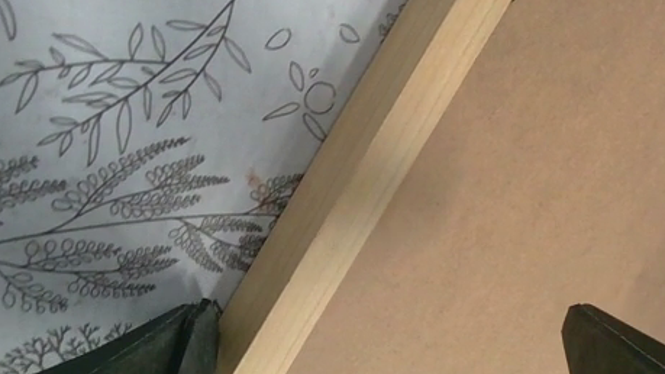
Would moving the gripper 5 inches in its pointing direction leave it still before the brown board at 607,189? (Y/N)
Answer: N.
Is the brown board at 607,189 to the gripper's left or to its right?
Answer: Right, that's it.
